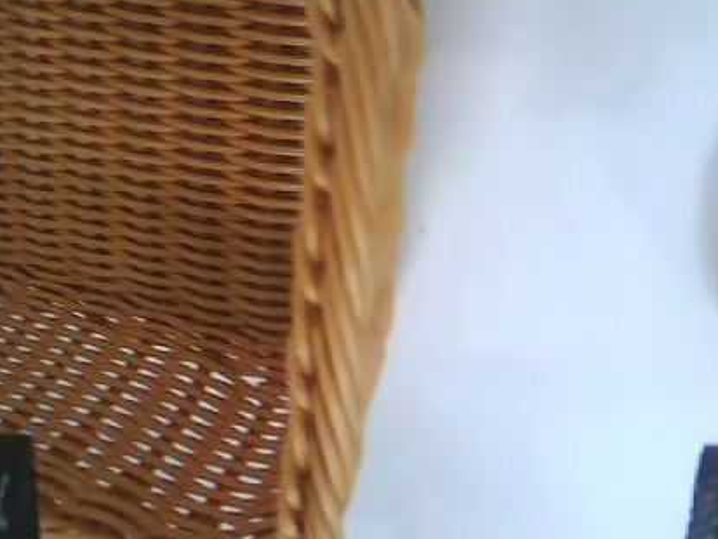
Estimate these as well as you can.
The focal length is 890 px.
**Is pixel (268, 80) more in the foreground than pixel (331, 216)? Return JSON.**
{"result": false}

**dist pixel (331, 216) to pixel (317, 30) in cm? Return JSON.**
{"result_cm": 3.2}

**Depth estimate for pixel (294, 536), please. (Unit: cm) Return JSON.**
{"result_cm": 17.7}

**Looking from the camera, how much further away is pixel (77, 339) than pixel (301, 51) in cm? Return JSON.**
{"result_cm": 4.4}

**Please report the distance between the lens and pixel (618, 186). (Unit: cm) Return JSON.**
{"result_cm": 22.9}

